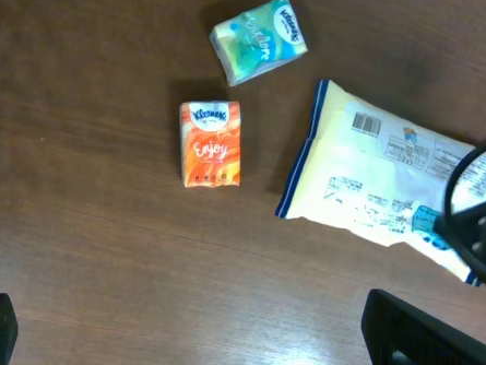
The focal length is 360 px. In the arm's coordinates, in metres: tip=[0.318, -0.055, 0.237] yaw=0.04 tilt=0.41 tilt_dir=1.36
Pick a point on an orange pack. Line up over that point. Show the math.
Orange pack: at (209, 118)
Where the gripper would land: (162, 206)
Gap right in the picture ~ 0.038 m
Gap up in the picture ~ 0.081 m
Picture right, in the arm's axes = (cos(yaw), sin(yaw)) = (cos(0.04), sin(0.04)) = (0.999, 0.040)
Picture up, in the arm's axes = (-sin(yaw), cos(yaw)) = (-0.040, 0.999)
Move = gap right * picture right + gap up * picture up = 0.038 * (0.999, 0.040) + 0.081 * (-0.040, 0.999) = (0.035, 0.082) m
New position = tip + move = (0.318, -0.055) + (0.035, 0.082) = (0.353, 0.027) m
Distance to move = sqrt(0.035**2 + 0.082**2) = 0.089 m
Lined up before the move (within 0.02 m)? 0.089 >= 0.02, so no
